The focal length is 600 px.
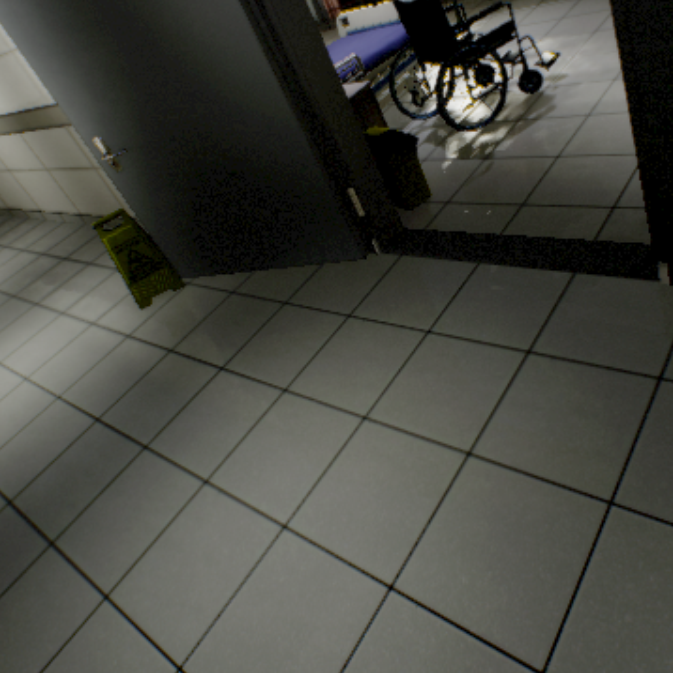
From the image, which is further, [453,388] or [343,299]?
[343,299]

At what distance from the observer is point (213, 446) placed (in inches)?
110

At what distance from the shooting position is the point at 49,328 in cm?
449

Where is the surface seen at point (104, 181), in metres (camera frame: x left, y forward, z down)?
(1.91, 5.09, -1.32)

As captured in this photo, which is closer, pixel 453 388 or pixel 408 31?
pixel 453 388

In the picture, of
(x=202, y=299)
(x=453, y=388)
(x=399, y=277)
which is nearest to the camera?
(x=453, y=388)

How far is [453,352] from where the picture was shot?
2.54 metres

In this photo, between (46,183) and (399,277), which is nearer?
(399,277)

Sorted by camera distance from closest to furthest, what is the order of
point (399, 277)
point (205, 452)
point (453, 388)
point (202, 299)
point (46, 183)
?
point (453, 388) < point (205, 452) < point (399, 277) < point (202, 299) < point (46, 183)

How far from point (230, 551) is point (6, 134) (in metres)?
4.91

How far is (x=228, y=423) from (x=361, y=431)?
0.71 metres

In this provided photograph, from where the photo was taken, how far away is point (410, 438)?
2316 mm

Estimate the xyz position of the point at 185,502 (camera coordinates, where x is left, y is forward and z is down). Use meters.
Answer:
(0.59, 2.61, 0.64)

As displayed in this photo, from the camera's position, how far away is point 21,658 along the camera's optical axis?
2.40m

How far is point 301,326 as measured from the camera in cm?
317

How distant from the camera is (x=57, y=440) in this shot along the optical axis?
336 cm

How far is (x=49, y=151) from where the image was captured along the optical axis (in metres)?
5.36

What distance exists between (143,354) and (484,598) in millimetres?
2491

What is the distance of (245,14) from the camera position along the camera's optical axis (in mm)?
2524

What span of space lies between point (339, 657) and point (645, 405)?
4.01 ft

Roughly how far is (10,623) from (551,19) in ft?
19.0

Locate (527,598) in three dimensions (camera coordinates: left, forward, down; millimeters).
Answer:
(-536, 1729, 708)

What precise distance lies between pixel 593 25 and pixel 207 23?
3.64m
